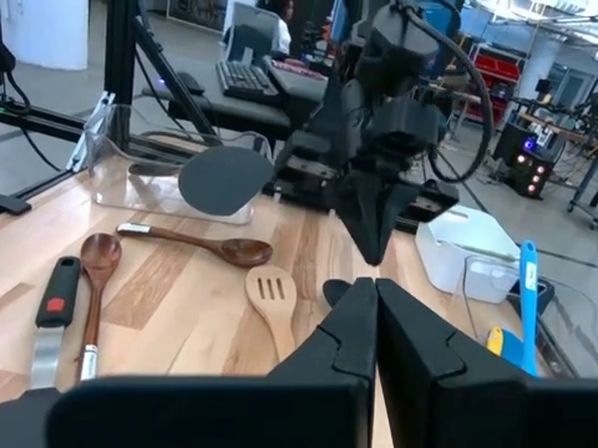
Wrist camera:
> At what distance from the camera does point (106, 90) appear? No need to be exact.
About 72 centimeters.
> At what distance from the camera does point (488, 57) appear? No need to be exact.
About 486 centimeters.
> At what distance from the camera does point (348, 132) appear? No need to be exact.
About 39 centimeters.
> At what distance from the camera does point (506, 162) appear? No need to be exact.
About 474 centimeters.
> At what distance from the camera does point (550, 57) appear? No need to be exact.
About 471 centimeters.
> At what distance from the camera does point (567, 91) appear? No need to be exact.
About 463 centimeters.
